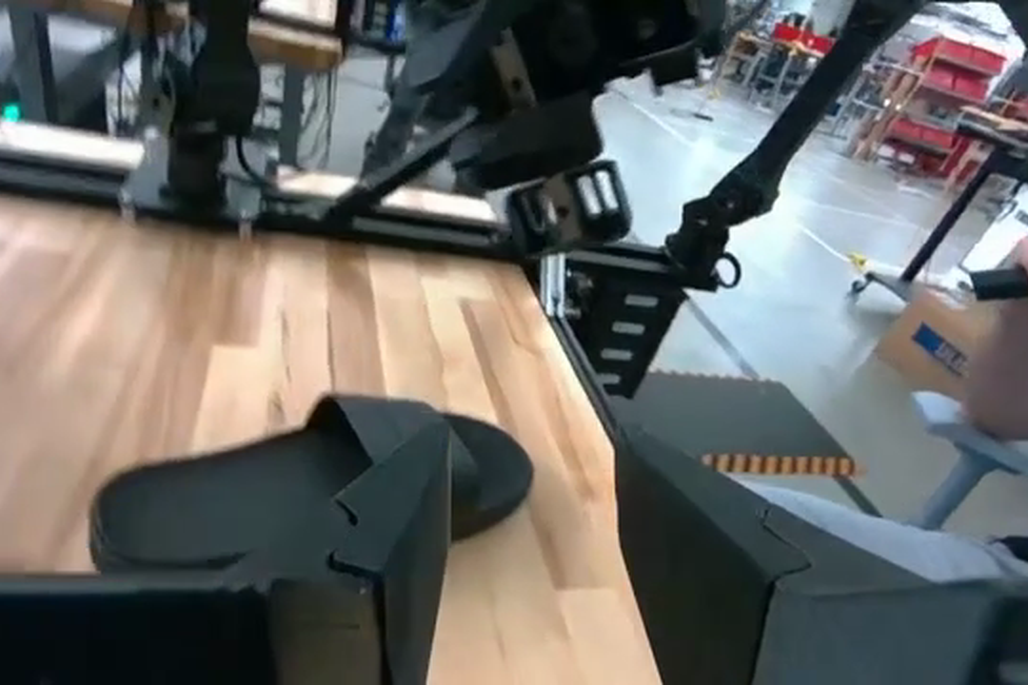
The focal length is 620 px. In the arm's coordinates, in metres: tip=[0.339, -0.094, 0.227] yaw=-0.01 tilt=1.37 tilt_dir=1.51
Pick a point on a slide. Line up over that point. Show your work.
Slide: pixel (311, 484)
Spot straight below the gripper: below the image
Gap right in the image ≈ -0.066 m
Gap up in the image ≈ 0.183 m
Image right, in the arm's axes = (cos(yaw), sin(yaw)) = (cos(-0.01), sin(-0.01)) = (1.000, -0.010)
Image up, in the arm's axes = (-sin(yaw), cos(yaw)) = (0.010, 1.000)
Move = gap right × image right + gap up × image up = -0.066 × (1.000, -0.010) + 0.183 × (0.010, 1.000) = (-0.064, 0.184) m
New position = tip + move = (0.339, -0.094) + (-0.064, 0.184) = (0.275, 0.090) m
Length of the move = √((-0.064)² + 0.184²) = 0.195 m
Lined up before the move (within 0.02 m)? 0.195 ≥ 0.02, so no
